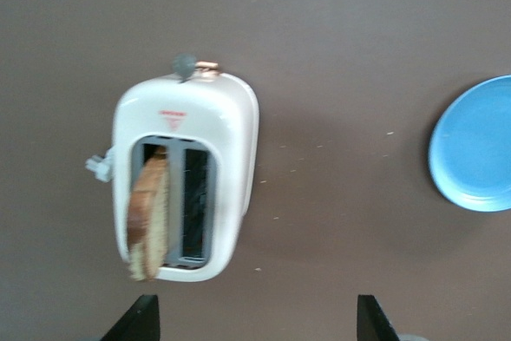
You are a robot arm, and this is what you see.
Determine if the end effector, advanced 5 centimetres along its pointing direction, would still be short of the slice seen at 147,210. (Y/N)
Y.
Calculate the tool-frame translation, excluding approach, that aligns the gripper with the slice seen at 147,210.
Left by 102 millimetres, up by 21 millimetres.
